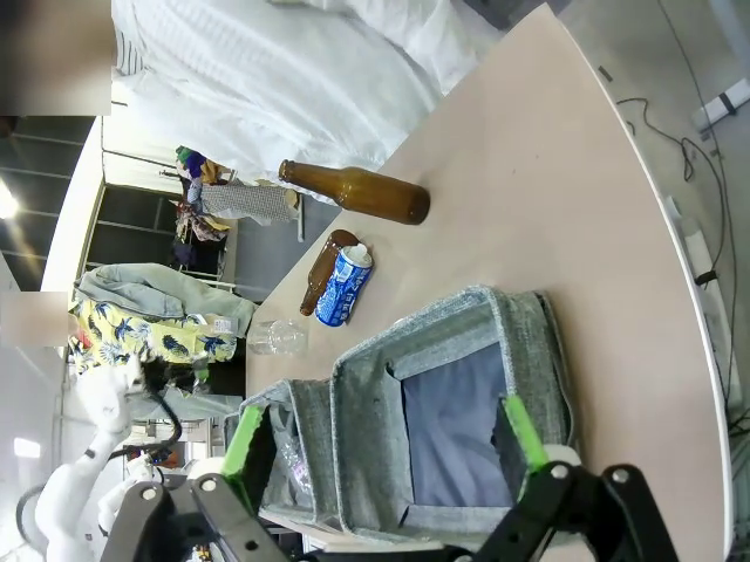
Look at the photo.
In the real world, how wide is the brown bottle located at 366,192? Answer in cm. Write numbers in words. Answer: Five centimetres.
Looking at this picture, how long is the blue can located at 353,268? Answer in cm. Write numbers in words. Answer: Fourteen centimetres.
Set the gripper width for the blue can located at 353,268: how wide is it? Answer in cm. Write numbers in words. Answer: Five centimetres.
